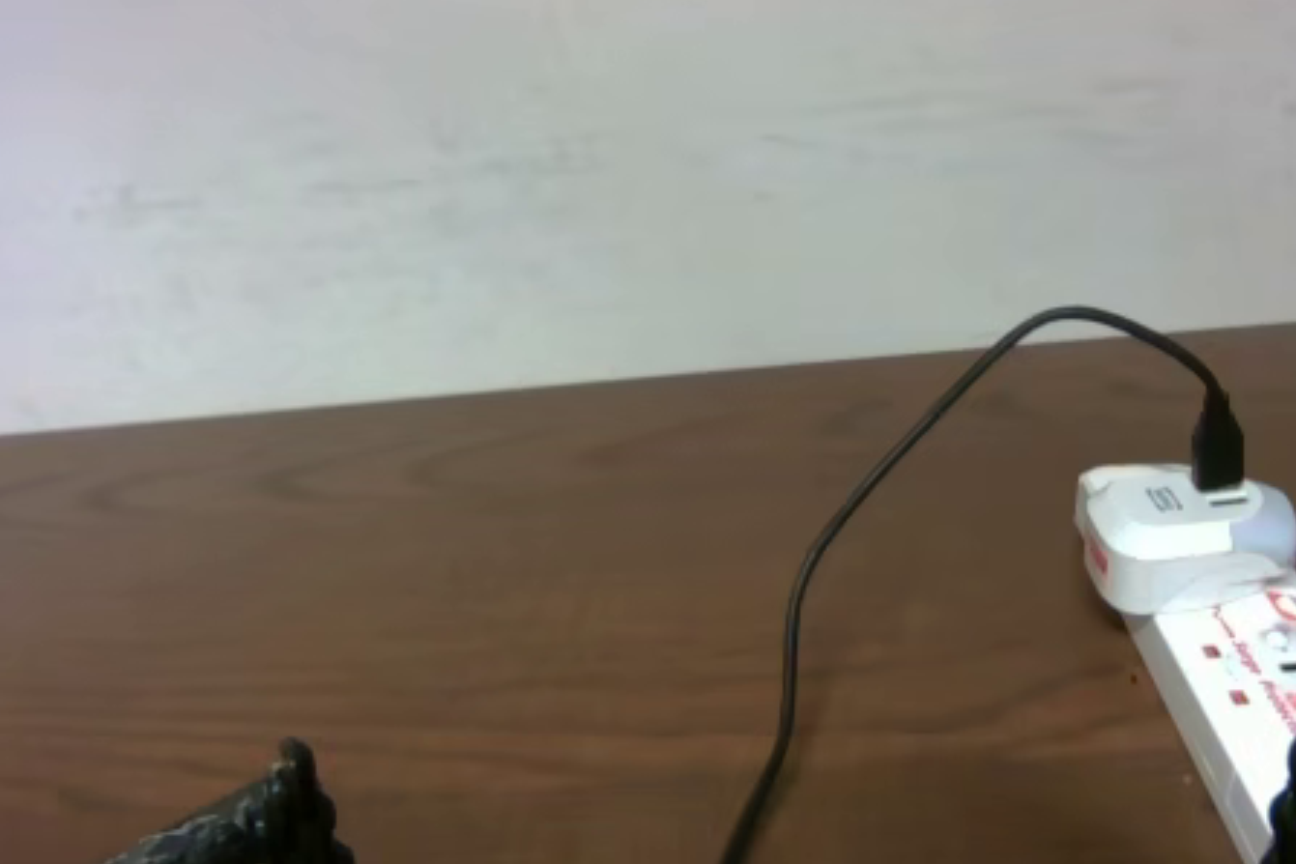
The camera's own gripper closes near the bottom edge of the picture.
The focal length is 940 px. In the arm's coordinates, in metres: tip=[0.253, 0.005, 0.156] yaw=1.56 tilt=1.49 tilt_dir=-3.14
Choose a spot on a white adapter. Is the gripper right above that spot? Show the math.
White adapter: pixel (1190, 529)
Where the gripper would land: below the picture
Error right in the picture ≈ 0.126 m
Error up in the picture ≈ 0.218 m
Picture right, in the arm's axes = (cos(yaw), sin(yaw)) = (cos(1.56), sin(1.56)) = (0.011, 1.000)
Picture up, in the arm's axes = (-sin(yaw), cos(yaw)) = (-1.000, 0.011)
Move = error right * picture right + error up * picture up = 0.126 * (0.011, 1.000) + 0.218 * (-1.000, 0.011) = (-0.217, 0.128) m
Target = tip + move = (0.253, 0.005) + (-0.217, 0.128) = (0.036, 0.133) m
Length of the move = sqrt((-0.217)^2 + 0.128^2) = 0.252 m
Lined up (within 0.02 m)? 0.252 >= 0.02, so no
